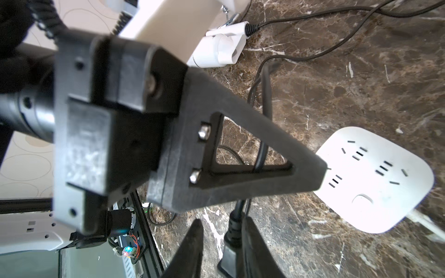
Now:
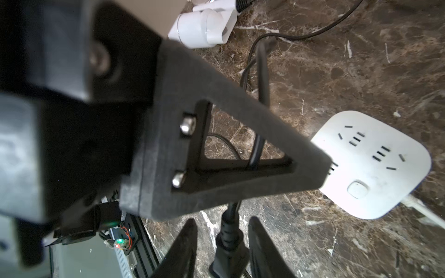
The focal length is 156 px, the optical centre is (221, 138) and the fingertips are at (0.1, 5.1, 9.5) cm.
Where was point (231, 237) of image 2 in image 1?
[238, 236]
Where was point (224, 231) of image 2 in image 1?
[232, 228]
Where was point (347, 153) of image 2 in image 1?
[350, 167]
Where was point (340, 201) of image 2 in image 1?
[344, 214]
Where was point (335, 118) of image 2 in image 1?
[339, 133]
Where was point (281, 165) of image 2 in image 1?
[283, 169]
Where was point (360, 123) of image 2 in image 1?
[362, 139]
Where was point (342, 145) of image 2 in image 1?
[345, 159]
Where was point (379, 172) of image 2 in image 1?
[383, 186]
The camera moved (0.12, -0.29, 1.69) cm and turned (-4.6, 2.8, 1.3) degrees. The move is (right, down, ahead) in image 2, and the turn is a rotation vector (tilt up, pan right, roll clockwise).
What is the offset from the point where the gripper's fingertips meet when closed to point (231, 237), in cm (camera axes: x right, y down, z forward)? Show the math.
In image 1: (238, 236)
Lens distortion: small
Corrected for the turn = (238, 236) rotated by (4.6, -2.8, -1.3) degrees = (232, 219)
Disparity in y = 219 - 237 = -18 px
Pixels from centre = 219 - 138 = 81 px
Depth = (focal length * move down - pixels from centre * move ahead) / disparity = (156 * (-0.29) - 81 * 1.69) / (-18) = (-45.24 - 136.89) / (-18) = -182.13 / (-18) = 10.1 cm
Right of the camera: about 0.7 cm
Down from the camera: about 6.0 cm
From the fingertips = (right, down, depth) - fingertips = (0.7, 6.0, 10.1) - (0.1, 5.1, 9.5) = (0.6, 0.9, 0.6) cm
Would closing now pinch that exact spot? maybe
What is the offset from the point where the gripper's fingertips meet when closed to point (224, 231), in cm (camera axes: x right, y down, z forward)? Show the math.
In image 1: (232, 228)
Lens distortion: small
Corrected for the turn = (232, 228) rotated by (4.6, -2.8, -1.3) degrees = (226, 212)
Disparity in y = 212 - 231 = -19 px
Pixels from centre = 212 - 138 = 74 px
Depth = (focal length * move down - pixels from centre * move ahead) / disparity = (156 * (-0.29) - 74 * 1.69) / (-19) = (-45.24 - 125.06) / (-19) = -170.3 / (-19) = 9.0 cm
Right of the camera: about 0.2 cm
Down from the camera: about 5.0 cm
From the fingertips = (right, down, depth) - fingertips = (0.2, 5.0, 9.0) - (0.1, 5.1, 9.5) = (0.1, -0.1, -0.5) cm
Would closing now pinch that exact spot? yes
